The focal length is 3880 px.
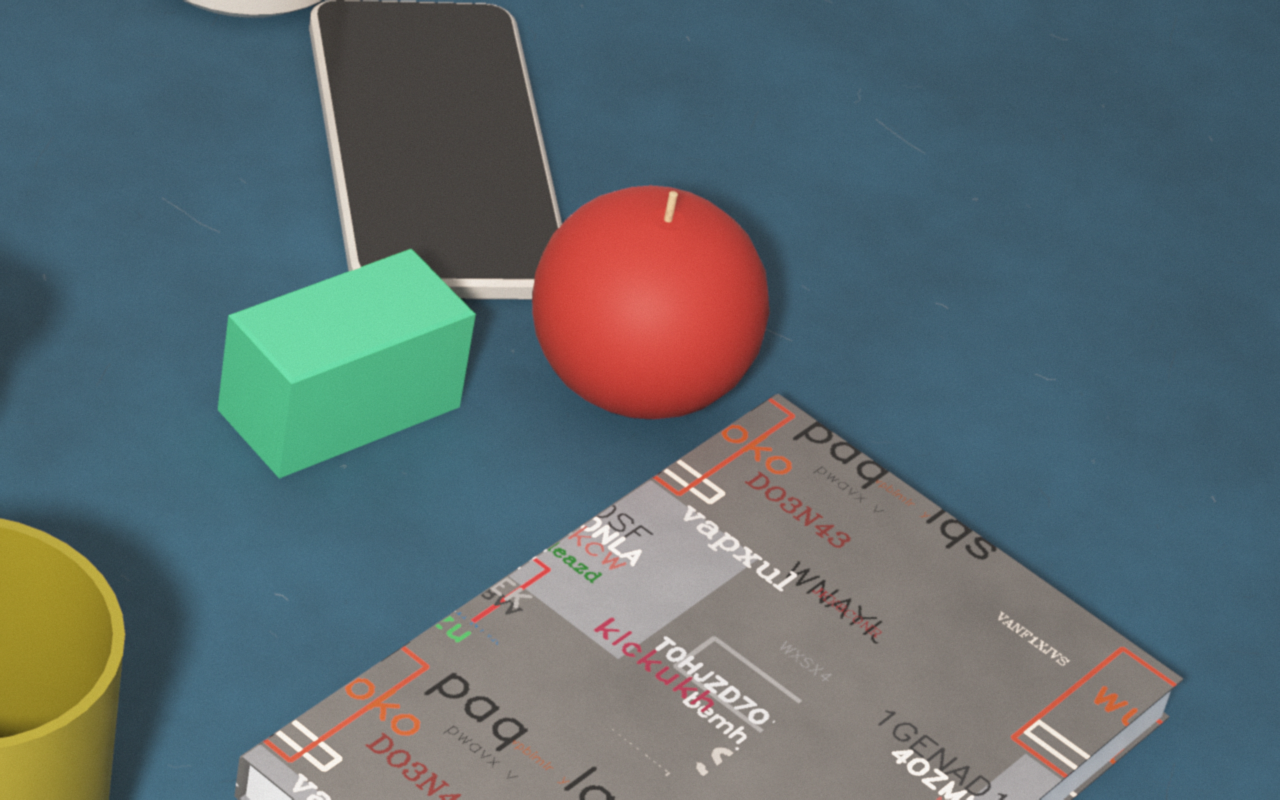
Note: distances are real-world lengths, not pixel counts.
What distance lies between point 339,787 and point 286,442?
0.138 m

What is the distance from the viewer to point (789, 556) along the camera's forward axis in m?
1.154

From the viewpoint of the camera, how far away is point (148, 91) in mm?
1296

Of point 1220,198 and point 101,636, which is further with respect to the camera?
point 1220,198

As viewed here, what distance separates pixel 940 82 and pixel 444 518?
29.9 cm

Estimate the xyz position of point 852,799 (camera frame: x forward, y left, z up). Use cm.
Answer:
(108.6, -6.0, -11.2)

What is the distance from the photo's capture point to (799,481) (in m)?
1.179

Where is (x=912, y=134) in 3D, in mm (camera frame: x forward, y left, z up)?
(1344, -94, 92)

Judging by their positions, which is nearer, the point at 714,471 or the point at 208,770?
the point at 208,770

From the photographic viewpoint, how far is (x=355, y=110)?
1.292m

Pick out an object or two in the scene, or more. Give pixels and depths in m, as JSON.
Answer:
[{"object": "phone", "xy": [435, 140], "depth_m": 1.287}]

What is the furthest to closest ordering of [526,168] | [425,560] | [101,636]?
1. [526,168]
2. [425,560]
3. [101,636]

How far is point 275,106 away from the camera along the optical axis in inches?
51.19

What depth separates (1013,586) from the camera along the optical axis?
115.9 centimetres

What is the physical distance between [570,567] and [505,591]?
23 millimetres

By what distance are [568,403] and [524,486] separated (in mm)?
42

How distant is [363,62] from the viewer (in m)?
1.312

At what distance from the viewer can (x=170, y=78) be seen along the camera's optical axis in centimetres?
130.2
